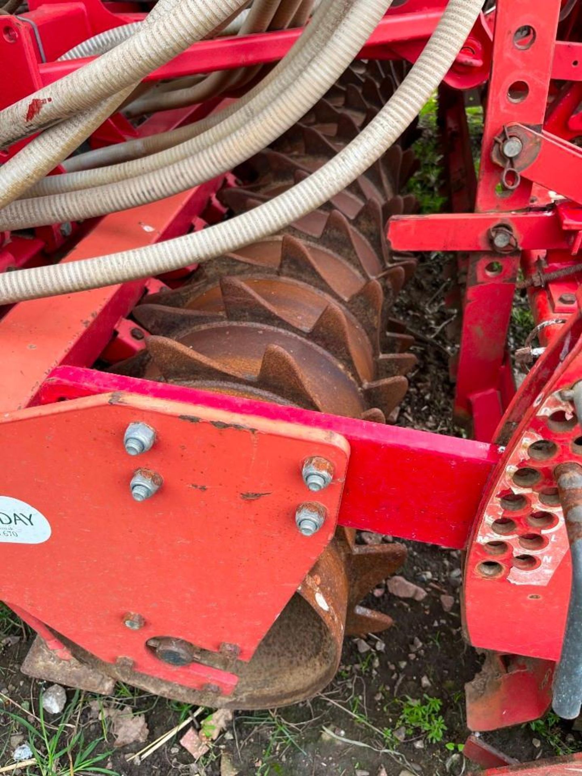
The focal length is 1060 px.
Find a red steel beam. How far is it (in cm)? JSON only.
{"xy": [375, 469], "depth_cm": 121.6}
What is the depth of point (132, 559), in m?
1.29
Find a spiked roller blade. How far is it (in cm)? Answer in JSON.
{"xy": [300, 355], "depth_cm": 144.4}
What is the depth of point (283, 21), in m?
1.53
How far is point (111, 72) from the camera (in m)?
1.25
